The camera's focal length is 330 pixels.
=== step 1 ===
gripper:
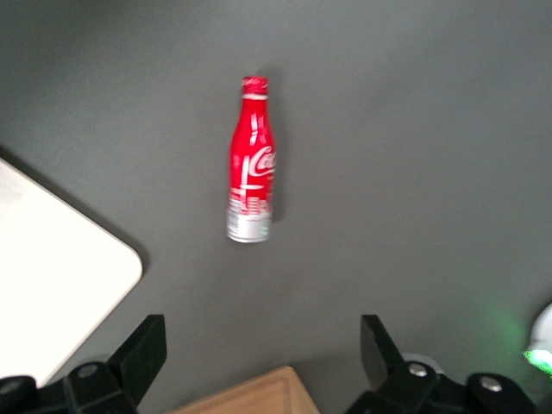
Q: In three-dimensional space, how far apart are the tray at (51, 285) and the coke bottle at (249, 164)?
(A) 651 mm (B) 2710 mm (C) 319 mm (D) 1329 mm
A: (C)
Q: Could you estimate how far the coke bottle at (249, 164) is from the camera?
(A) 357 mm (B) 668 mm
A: (A)
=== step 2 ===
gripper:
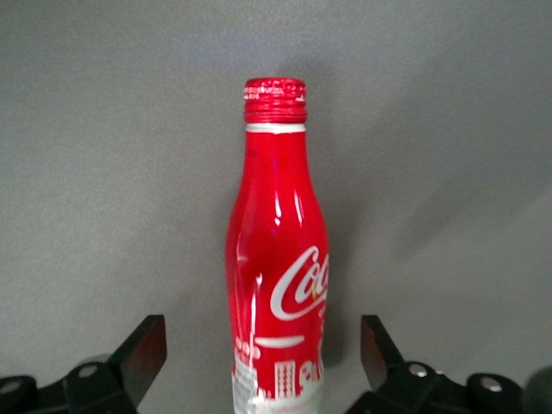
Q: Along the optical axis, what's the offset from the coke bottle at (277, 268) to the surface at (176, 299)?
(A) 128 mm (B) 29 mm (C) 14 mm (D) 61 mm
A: (D)
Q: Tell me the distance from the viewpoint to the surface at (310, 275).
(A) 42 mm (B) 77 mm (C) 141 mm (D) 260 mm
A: (C)
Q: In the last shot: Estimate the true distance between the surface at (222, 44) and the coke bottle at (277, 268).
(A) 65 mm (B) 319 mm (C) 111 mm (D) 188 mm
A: (C)
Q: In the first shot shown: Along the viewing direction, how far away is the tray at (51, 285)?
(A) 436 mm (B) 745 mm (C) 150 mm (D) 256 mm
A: (A)
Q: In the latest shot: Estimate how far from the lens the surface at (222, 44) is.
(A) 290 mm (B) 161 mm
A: (B)
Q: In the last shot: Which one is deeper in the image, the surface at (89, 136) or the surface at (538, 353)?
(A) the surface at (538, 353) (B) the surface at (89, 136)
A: (A)
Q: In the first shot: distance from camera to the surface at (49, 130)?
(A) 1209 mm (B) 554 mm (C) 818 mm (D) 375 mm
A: (D)
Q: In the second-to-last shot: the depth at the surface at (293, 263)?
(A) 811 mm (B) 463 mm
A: (B)
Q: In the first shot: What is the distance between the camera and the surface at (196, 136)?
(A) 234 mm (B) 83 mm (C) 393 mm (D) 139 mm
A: (C)
